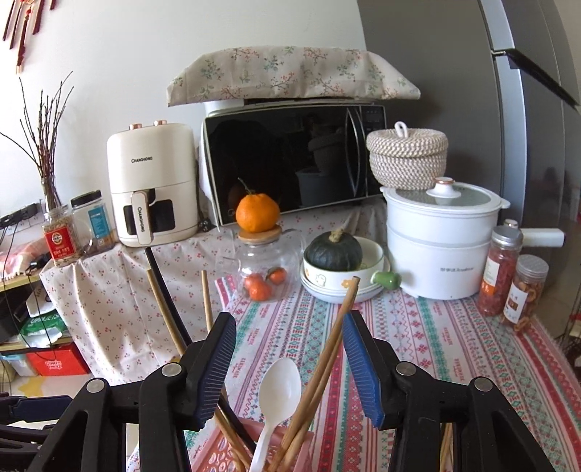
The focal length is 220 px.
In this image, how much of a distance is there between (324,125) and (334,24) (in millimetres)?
605

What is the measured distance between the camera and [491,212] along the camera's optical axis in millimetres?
338

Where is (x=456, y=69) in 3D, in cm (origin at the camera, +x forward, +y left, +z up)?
(50.4, -44.1, 46.9)

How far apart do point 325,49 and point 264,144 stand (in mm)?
279

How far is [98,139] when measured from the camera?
0.674 meters

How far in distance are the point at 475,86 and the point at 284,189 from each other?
573mm

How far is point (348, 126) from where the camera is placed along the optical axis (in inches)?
23.84

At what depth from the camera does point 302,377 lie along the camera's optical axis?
33.0 cm

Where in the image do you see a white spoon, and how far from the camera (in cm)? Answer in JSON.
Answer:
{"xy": [278, 394], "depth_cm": 18.2}

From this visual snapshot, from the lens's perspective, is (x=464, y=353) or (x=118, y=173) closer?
(x=464, y=353)

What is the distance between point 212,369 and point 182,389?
1.3 centimetres

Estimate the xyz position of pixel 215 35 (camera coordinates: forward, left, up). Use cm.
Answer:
(68.1, 25.9, 70.9)

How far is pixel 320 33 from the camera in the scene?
0.774 metres

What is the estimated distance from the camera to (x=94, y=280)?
0.543 meters

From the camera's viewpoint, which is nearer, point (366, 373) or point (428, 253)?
point (366, 373)

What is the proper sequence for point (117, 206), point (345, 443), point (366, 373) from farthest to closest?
1. point (117, 206)
2. point (345, 443)
3. point (366, 373)

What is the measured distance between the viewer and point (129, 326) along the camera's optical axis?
59.4 cm

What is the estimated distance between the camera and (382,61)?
537 mm
